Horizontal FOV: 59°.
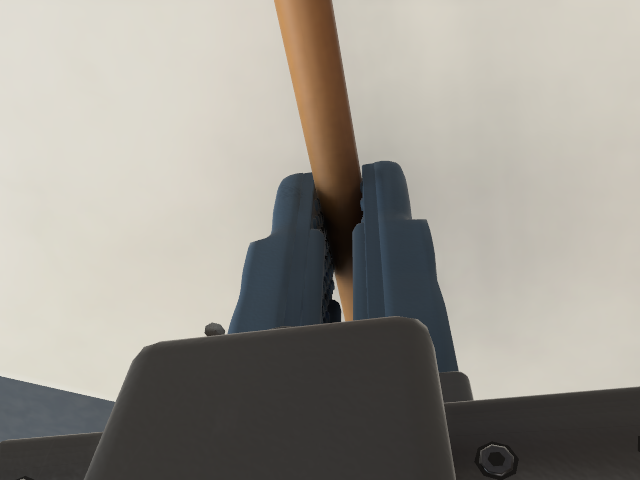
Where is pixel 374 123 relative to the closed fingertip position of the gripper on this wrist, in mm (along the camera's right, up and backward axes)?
(14, 37, -62)

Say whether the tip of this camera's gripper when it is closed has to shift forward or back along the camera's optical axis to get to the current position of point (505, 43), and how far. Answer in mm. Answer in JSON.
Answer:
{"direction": "forward", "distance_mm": 42}

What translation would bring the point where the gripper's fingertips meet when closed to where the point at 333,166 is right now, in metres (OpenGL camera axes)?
(-0.004, 0.009, 0.023)

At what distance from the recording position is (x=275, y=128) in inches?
8.77

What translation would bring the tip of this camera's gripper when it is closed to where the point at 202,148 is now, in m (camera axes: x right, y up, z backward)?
(-0.055, 0.029, -0.072)

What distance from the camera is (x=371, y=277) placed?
111mm

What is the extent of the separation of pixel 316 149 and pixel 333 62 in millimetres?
21

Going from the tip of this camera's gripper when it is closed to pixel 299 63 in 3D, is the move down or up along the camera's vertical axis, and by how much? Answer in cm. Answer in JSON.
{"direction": "up", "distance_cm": 3.0}

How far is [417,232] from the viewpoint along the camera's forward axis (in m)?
0.12

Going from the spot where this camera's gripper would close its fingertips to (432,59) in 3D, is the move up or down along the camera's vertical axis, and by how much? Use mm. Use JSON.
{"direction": "up", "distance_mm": 57}

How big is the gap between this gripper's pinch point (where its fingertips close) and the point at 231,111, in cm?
8.5

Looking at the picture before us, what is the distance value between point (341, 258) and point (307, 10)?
64 mm

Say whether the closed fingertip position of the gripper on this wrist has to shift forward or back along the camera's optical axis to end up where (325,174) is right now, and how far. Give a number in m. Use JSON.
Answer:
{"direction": "back", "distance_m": 0.021}

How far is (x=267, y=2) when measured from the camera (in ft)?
0.64

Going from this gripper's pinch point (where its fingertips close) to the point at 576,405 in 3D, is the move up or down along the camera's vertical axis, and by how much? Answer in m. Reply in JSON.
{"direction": "down", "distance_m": 0.028}

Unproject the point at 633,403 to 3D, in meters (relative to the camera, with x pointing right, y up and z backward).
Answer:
(0.037, -0.020, -0.067)

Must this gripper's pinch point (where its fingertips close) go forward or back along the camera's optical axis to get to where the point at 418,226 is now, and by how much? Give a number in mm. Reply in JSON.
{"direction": "back", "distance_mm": 38}

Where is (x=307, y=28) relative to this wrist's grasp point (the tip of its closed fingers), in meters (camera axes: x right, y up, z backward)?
(-0.010, 0.036, 0.041)

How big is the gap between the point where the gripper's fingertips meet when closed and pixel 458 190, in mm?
93
